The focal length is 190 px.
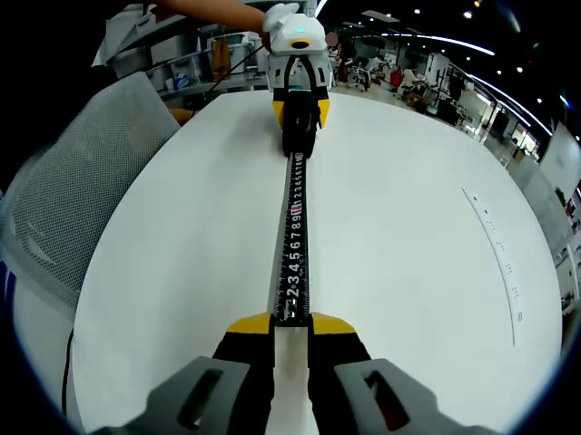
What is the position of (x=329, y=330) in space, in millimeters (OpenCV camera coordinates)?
(18, 52, 83)

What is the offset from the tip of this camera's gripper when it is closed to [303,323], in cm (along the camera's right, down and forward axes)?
(0.3, 0.4, -1.1)

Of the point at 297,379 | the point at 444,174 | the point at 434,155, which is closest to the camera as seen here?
the point at 297,379

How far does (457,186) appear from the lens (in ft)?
0.836

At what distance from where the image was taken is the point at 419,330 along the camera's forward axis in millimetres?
123

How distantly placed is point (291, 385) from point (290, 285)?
78 mm

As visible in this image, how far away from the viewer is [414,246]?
0.177 metres

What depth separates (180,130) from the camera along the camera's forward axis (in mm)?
334

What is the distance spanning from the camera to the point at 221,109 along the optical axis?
0.404m

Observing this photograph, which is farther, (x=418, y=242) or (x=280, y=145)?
(x=280, y=145)

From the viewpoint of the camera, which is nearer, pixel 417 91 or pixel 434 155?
pixel 434 155

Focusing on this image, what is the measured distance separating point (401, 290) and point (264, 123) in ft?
1.153

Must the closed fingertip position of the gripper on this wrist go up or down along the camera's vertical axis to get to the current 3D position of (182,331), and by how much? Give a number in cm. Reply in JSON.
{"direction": "down", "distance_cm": 2.5}

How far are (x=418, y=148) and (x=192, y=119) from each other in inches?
20.78

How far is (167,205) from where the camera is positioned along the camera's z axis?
0.653ft

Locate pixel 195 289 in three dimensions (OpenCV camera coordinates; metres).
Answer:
(-0.084, 0.056, 0.142)

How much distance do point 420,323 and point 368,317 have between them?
0.183ft

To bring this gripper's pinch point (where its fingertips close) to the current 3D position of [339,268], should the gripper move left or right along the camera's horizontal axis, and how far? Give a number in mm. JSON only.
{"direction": "right", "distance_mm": 36}

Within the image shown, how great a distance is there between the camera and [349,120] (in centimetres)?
36.1

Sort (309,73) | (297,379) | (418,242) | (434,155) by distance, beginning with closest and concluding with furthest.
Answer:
(297,379) → (418,242) → (309,73) → (434,155)

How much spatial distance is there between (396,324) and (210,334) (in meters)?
0.151

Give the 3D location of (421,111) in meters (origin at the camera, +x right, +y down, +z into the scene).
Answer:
(2.922, -2.583, 3.085)

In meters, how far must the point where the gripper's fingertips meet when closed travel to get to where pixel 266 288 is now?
0.036

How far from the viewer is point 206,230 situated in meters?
0.180

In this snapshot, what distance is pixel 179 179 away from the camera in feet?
0.748

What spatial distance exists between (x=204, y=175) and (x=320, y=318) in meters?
0.225

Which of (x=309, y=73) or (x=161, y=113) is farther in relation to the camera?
(x=161, y=113)
